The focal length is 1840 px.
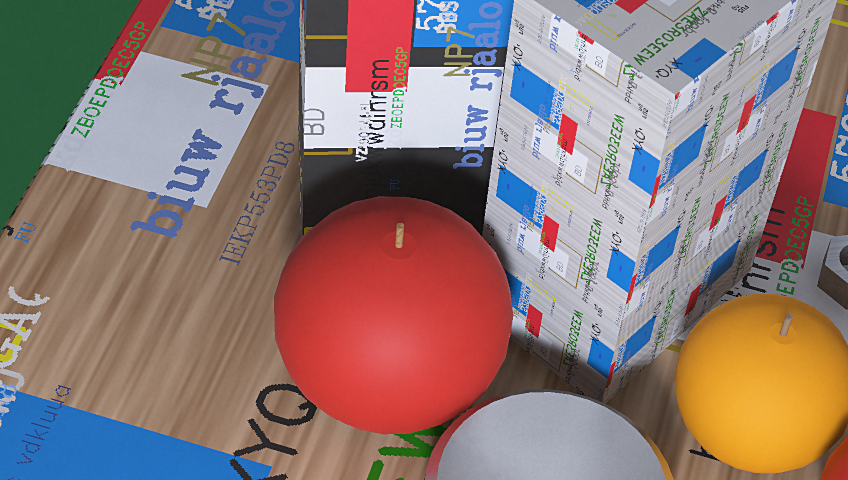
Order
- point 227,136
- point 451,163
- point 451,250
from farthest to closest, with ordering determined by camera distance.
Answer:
point 227,136 → point 451,163 → point 451,250

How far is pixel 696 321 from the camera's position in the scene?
0.70 meters

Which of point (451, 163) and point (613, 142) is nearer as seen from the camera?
point (613, 142)

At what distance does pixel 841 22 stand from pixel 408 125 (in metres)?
0.25

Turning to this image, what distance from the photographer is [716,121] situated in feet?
1.93

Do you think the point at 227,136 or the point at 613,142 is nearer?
the point at 613,142

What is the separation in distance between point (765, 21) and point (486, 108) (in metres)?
0.12

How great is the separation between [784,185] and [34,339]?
1.000 ft

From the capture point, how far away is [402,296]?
1.993 ft

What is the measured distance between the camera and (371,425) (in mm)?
630

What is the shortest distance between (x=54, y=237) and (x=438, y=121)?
162mm

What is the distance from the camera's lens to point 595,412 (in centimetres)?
63.0

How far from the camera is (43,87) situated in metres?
1.59

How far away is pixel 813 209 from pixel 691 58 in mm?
204

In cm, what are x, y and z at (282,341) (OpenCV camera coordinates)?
(-4.8, 3.5, 63.0)

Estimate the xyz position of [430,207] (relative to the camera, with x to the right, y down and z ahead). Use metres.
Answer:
(0.002, -0.011, 0.637)

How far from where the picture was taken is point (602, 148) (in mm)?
585

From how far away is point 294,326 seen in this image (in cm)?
62.1

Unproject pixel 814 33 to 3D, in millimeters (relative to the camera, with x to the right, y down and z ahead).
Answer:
(129, -68, 610)

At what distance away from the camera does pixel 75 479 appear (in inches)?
25.24

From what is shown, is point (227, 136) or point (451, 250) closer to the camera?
point (451, 250)

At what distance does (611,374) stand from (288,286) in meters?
0.12

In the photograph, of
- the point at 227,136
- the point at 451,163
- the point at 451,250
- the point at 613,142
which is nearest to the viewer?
the point at 613,142
